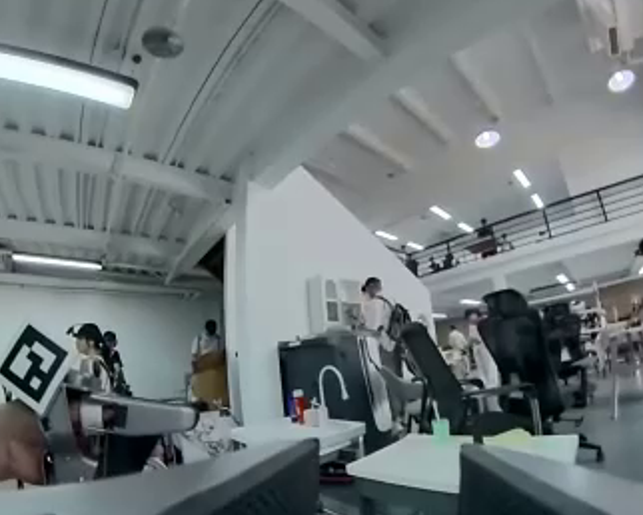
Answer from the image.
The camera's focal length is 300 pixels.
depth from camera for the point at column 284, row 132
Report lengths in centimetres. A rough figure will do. 218 centimetres
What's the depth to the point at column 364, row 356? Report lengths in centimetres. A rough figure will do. 213 centimetres
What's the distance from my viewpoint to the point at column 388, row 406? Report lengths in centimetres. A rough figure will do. 213 centimetres
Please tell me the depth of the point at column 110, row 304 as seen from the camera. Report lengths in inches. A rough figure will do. 162 inches
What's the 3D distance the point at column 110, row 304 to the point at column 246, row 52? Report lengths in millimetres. 4008 millimetres
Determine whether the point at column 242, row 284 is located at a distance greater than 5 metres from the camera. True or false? False
